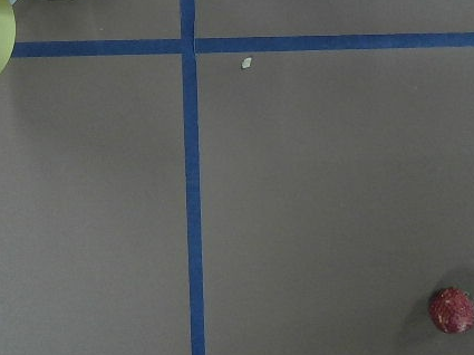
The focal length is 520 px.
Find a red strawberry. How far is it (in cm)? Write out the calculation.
Pixel: (453, 312)
Opposite edges: (452, 287), (452, 333)
Size in pixels = 333 - 287 = 46 px
Physical size ~ 3.1 cm
Depth = focal length * physical size / size in pixels = 520 * 3.1 / 46 = 35.0 cm
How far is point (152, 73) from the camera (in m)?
0.347
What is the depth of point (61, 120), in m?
0.346
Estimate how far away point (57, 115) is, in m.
0.345
